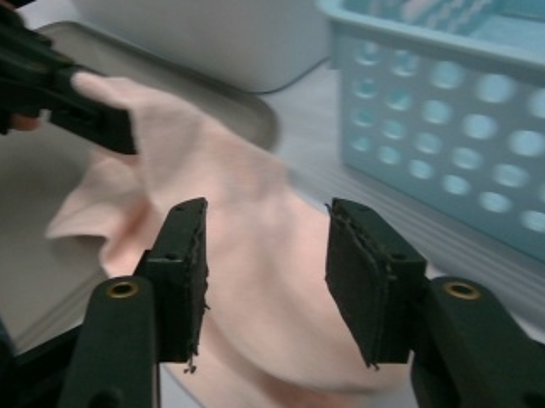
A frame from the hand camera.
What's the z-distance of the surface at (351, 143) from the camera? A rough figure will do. 18 cm
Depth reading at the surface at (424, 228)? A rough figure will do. 17 cm
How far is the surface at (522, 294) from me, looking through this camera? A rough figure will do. 15 cm
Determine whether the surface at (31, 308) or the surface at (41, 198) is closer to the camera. the surface at (31, 308)
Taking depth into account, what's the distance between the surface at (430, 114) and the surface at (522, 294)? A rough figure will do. 8 cm
